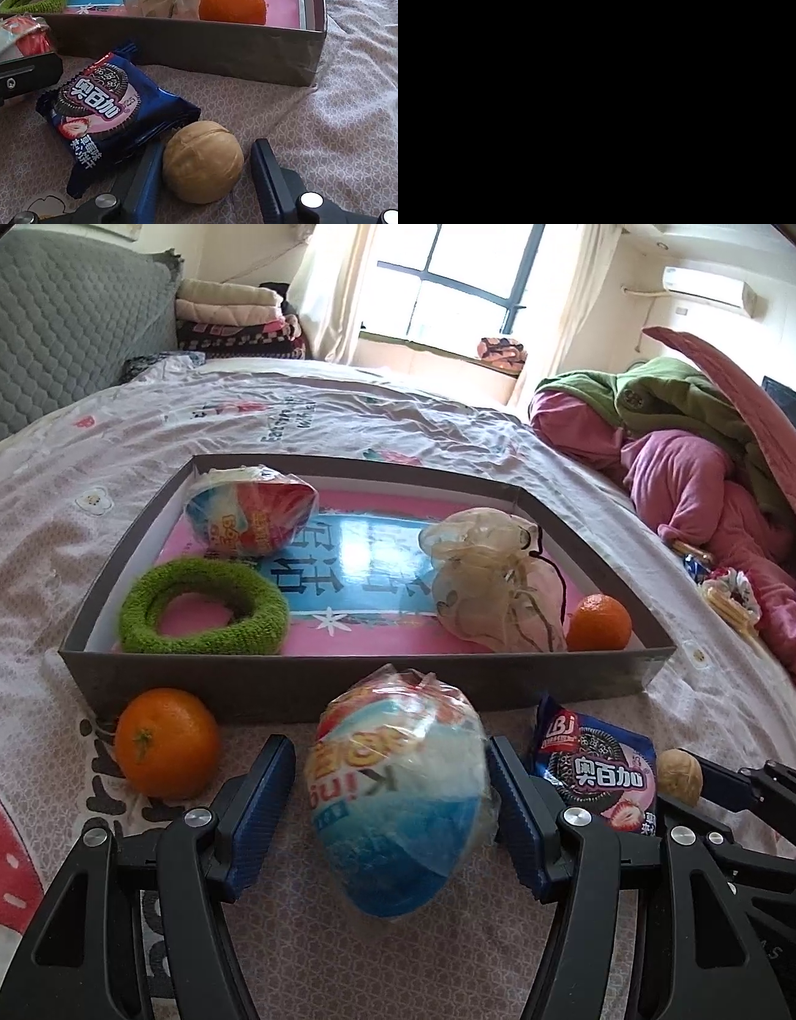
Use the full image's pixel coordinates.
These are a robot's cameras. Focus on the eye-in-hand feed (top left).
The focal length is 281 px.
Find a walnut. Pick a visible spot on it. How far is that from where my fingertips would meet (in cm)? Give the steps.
Where the fingertips would meet: pixel (212, 152), depth ~ 12.9 cm
Walnut: pixel (202, 160), depth ~ 9.8 cm
Ahead = object depth - fingertip depth = 9.8 - 12.9 = -3.1 cm
Right of the fingertips ~ -0.4 cm
Down from the fingertips ~ -0.5 cm
Straight-line distance = sqrt(ahead**2 + right**2 + down**2) = sqrt((-3.1)**2 + (-0.4)**2 + (-0.5)**2) = 3.2 cm
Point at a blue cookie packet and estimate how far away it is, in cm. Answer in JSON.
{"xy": [108, 105], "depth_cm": 12.0}
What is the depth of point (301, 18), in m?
0.199
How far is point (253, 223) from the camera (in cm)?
10.3
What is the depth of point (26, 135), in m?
0.137
